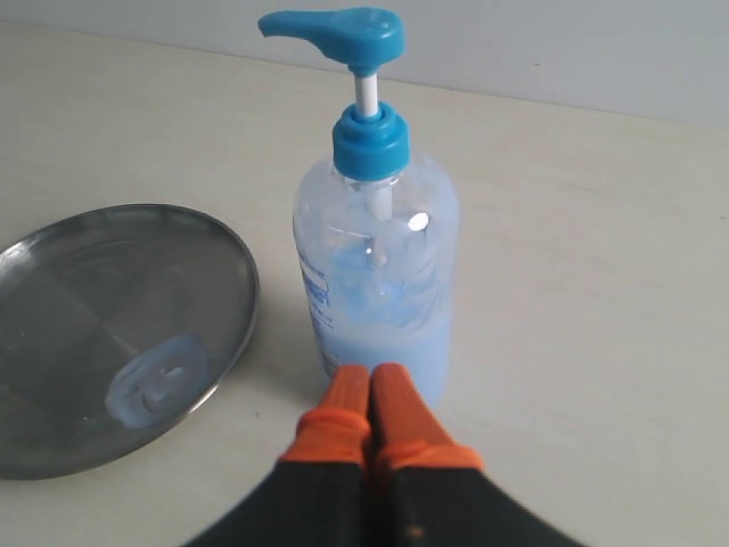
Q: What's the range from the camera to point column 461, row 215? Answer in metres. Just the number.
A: 0.52
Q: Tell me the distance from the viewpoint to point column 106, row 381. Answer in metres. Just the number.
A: 0.42
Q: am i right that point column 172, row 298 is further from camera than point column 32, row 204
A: nope
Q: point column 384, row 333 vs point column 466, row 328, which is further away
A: point column 466, row 328
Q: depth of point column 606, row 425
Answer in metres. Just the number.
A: 0.38
